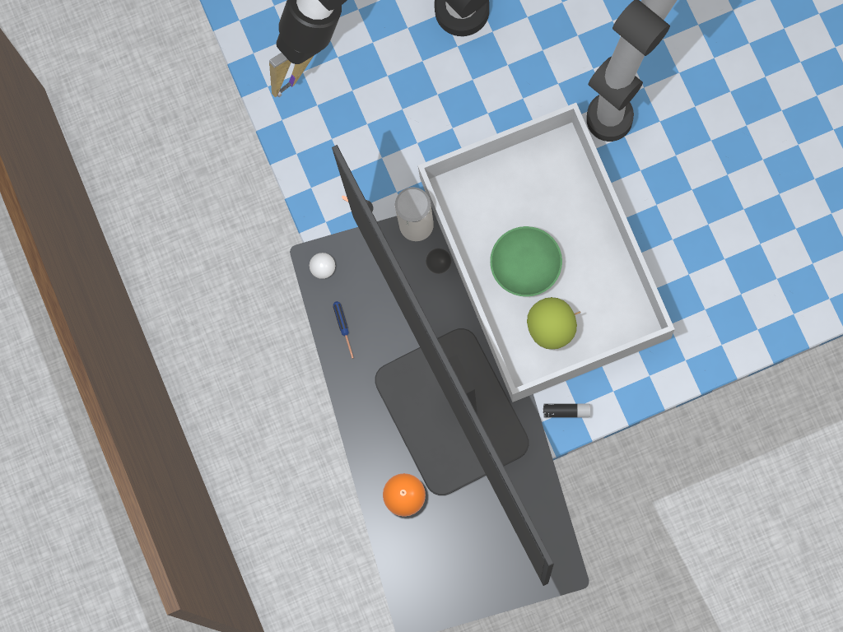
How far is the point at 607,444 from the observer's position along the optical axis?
3929 mm

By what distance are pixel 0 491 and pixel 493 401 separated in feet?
4.23

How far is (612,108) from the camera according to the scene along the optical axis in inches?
119.98

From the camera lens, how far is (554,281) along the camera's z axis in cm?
310.2

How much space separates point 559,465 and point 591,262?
875 mm

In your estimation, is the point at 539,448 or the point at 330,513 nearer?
the point at 539,448

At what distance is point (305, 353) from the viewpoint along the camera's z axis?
3989mm

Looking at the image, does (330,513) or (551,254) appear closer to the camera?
(551,254)

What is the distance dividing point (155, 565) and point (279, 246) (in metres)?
1.26

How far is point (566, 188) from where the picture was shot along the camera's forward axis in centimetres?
315.6

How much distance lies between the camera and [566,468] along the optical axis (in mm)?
3923

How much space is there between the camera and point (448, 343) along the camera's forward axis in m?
3.11

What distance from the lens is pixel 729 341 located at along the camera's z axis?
3103mm

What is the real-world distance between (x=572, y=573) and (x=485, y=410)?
10.93 inches

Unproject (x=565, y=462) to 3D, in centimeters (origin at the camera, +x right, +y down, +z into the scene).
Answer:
(27.6, 28.2, 392.6)

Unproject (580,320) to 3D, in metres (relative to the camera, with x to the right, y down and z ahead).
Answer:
(0.243, 0.007, 3.115)

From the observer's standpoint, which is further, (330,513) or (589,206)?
(330,513)
